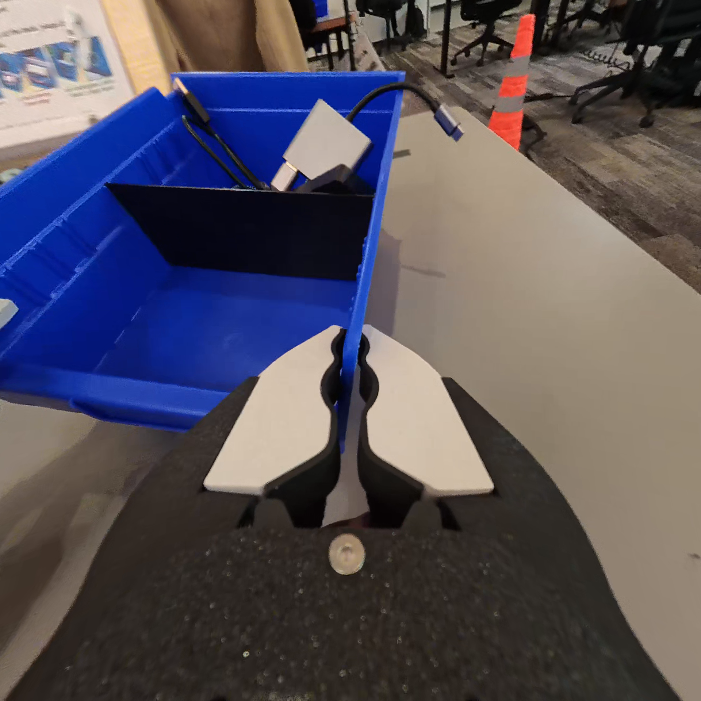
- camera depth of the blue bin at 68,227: 0.189 m
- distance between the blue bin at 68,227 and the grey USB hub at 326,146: 0.189 m
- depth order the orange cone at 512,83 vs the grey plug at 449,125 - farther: the orange cone
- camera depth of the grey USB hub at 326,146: 0.237 m
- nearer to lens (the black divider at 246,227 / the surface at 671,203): the black divider at 246,227
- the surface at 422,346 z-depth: 0.232 m
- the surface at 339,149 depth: 0.236 m
